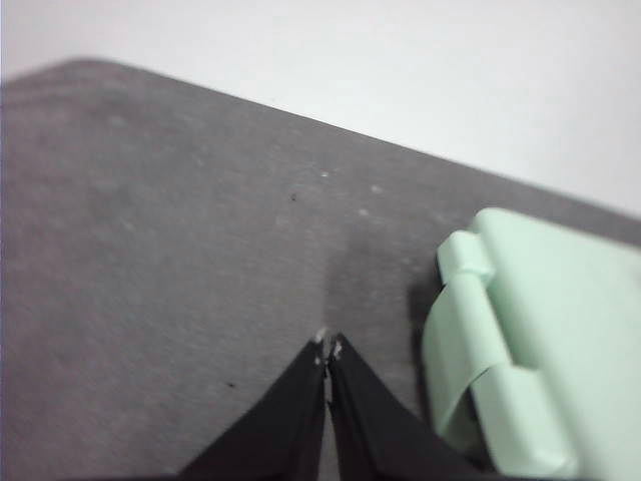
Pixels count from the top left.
Input: Give me the in-plane correction for aiming the gripper at the flat cover at 561,342.
A) right: 11 centimeters, down: 5 centimeters
B) right: 11 centimeters, up: 5 centimeters
C) left: 11 centimeters, up: 5 centimeters
D) left: 11 centimeters, down: 5 centimeters
Output: A
Input: how far is the flat cover at 561,342 in front of gripper along the direction its pointing
A) 11 centimeters
B) 5 centimeters
C) 8 centimeters
D) 16 centimeters
Output: C
